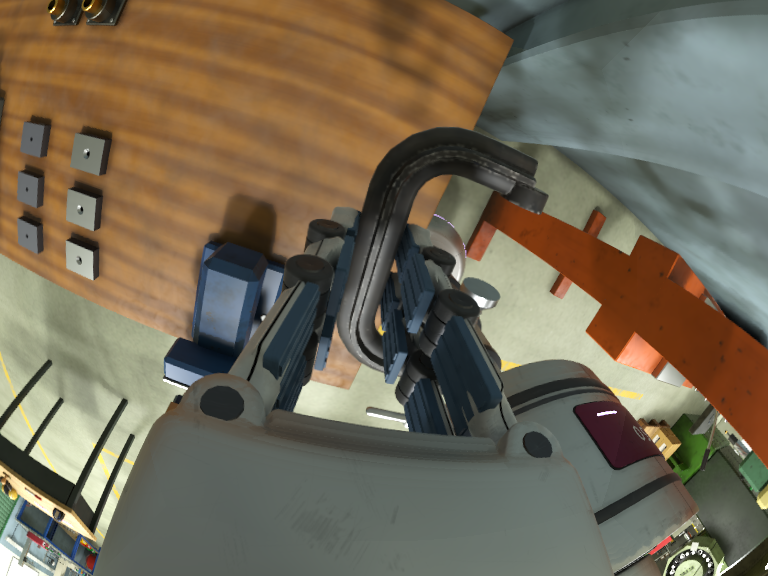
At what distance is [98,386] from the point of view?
156.8 cm

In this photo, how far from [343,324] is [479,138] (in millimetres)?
117

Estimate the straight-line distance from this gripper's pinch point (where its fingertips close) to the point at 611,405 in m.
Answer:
0.329

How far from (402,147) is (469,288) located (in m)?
0.077

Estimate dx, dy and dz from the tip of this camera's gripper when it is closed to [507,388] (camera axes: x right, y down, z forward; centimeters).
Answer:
(14.5, 11.8, 18.4)

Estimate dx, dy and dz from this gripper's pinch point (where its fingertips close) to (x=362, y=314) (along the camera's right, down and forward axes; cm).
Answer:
(-0.5, 1.9, 2.2)

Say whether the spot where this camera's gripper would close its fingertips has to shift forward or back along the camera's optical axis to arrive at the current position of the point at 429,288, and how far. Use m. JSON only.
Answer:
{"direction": "back", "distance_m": 0.044}

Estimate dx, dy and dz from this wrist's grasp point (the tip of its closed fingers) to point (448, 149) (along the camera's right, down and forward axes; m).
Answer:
(0.033, -0.052, -0.027)

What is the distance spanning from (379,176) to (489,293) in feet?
0.269

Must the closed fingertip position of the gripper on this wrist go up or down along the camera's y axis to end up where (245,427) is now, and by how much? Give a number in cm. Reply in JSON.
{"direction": "down", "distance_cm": 2.7}

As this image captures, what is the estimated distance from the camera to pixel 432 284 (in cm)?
10.8

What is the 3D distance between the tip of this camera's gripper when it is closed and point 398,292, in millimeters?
15

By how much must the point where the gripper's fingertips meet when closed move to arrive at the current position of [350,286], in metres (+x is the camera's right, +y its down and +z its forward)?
(-0.011, 0.004, 0.014)

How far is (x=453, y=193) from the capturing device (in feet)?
4.377

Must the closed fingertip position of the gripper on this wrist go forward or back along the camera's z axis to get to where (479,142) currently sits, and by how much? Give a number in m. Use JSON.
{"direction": "back", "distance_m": 0.025}

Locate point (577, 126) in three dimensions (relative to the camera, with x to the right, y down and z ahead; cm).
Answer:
(47.1, -39.3, 61.9)

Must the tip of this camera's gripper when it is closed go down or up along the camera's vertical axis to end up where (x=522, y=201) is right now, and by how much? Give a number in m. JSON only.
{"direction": "up", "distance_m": 0.033}

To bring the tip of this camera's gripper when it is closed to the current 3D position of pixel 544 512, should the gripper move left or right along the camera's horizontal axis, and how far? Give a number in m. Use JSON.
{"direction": "right", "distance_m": 0.034}

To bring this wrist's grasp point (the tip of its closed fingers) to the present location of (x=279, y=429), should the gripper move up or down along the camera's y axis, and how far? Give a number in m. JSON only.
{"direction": "down", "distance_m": 0.029}

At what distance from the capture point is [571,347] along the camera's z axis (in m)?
1.848
